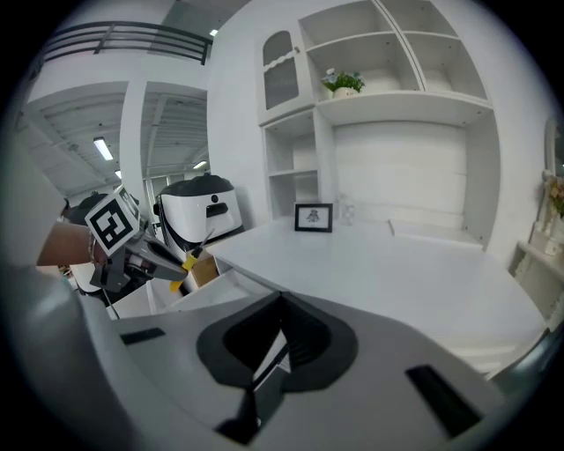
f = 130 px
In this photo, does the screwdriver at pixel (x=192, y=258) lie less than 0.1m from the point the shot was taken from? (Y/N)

N

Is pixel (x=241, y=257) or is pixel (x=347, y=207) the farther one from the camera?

pixel (x=347, y=207)

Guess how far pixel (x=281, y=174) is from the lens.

0.594m

